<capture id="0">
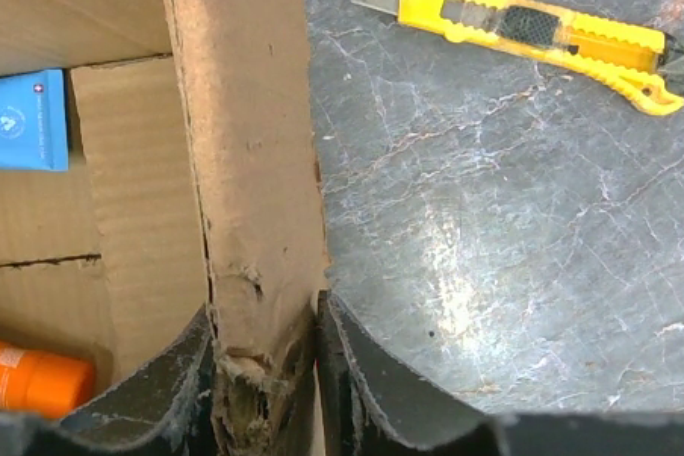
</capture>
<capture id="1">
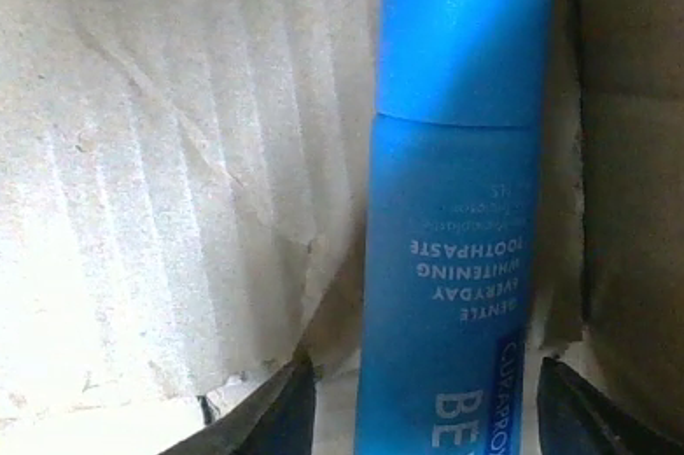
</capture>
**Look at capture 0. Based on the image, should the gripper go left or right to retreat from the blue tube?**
Right

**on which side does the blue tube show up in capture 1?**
Right

